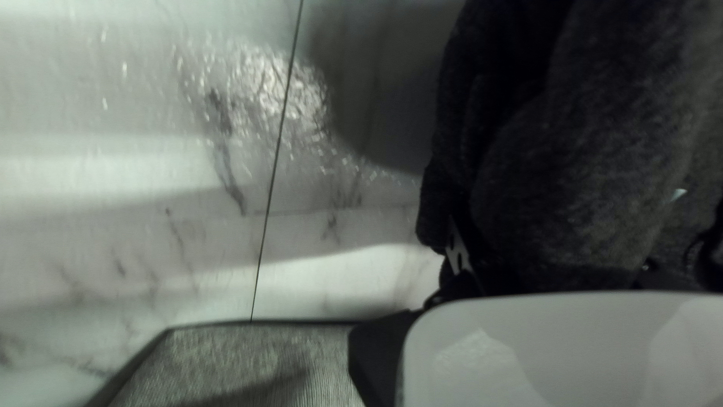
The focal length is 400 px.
<question>Work out whether the spot at [189, 170] or the spot at [452, 336] is the more distant one.</question>
<answer>the spot at [189, 170]</answer>
<question>How far is the spot at [220, 62] from where the picture was taken? No need to be exact.</question>
<answer>~15 cm</answer>
<question>Find the depth of the spot at [668, 308]. No need to be exact.</question>
<answer>~8 cm</answer>
<question>Range to the spot at [220, 296]? No need to be exact.</question>
<answer>~24 cm</answer>
<question>Along the viewing direction, how far away is the spot at [102, 150]? No need to be exact.</question>
<answer>~16 cm</answer>
<question>what is distance between the spot at [668, 308] and the spot at [102, 150]
No need to be exact.</question>
<answer>~18 cm</answer>
<question>In this image, is the spot at [58, 182] over 30 cm away from the camera?</question>
<answer>no</answer>
